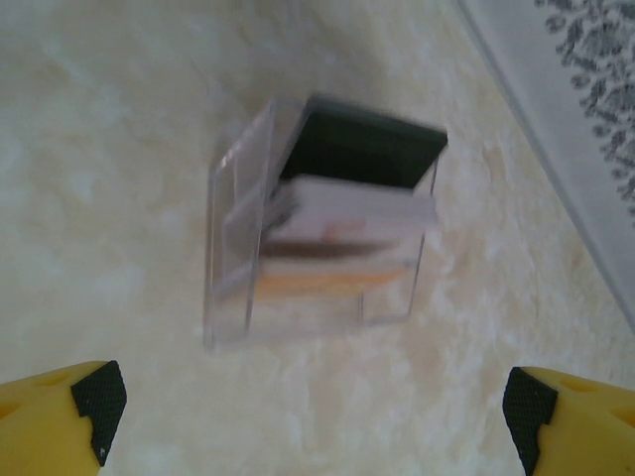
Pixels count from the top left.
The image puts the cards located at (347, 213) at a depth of 16.7cm.
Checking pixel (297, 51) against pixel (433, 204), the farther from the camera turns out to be pixel (297, 51).
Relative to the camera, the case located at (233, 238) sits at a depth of 20.8cm.
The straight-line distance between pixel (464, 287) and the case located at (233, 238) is 21.1cm.
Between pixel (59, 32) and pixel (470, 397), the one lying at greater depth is pixel (470, 397).
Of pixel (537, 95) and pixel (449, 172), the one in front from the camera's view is pixel (449, 172).
